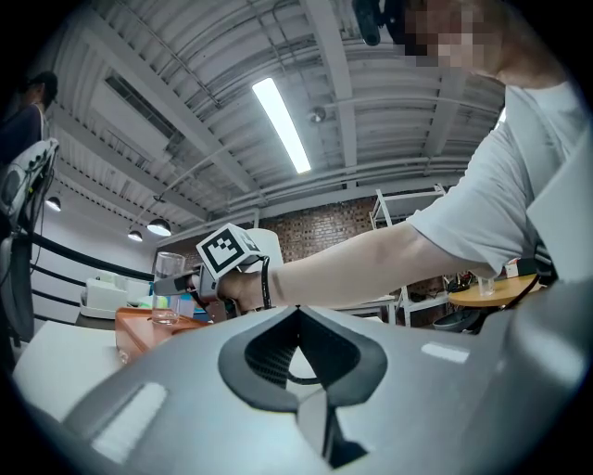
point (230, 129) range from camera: 1.665 m
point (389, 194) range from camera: 2.282 m
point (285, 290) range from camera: 0.191 m
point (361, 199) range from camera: 2.361 m
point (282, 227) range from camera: 2.714 m
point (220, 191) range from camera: 2.827 m
